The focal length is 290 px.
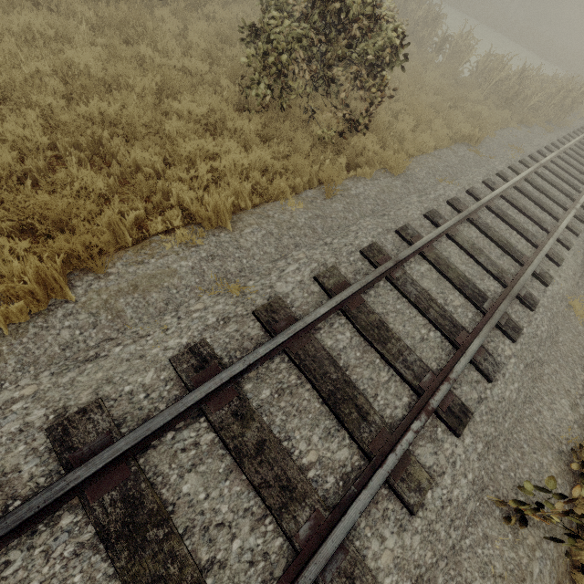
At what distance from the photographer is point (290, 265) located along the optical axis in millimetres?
4016

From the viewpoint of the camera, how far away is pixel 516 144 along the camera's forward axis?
34.4 ft

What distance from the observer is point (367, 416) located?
304 cm

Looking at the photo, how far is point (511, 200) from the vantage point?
7.16 m

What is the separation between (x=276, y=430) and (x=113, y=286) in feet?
7.64

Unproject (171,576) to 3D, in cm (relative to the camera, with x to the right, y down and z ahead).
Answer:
(-83, 195, 200)

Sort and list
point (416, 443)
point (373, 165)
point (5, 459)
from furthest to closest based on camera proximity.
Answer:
point (373, 165) > point (416, 443) > point (5, 459)

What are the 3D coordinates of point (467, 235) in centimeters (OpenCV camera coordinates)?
(346, -111, 575)

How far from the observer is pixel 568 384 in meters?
4.50

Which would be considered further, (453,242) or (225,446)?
(453,242)

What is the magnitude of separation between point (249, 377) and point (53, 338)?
1889 mm

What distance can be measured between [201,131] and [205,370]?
477 cm

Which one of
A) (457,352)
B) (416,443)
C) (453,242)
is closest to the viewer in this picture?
(416,443)

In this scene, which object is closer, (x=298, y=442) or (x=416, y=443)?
(x=298, y=442)

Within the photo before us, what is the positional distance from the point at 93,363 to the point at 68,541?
128cm

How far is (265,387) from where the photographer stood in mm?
2953

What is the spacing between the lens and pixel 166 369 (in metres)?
2.77

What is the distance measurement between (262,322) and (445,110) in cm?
1154

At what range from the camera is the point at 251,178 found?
5273 millimetres

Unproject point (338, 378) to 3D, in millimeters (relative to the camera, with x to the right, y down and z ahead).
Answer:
(513, 942, 3189)

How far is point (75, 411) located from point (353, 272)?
3479 millimetres

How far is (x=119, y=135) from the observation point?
5.11 meters
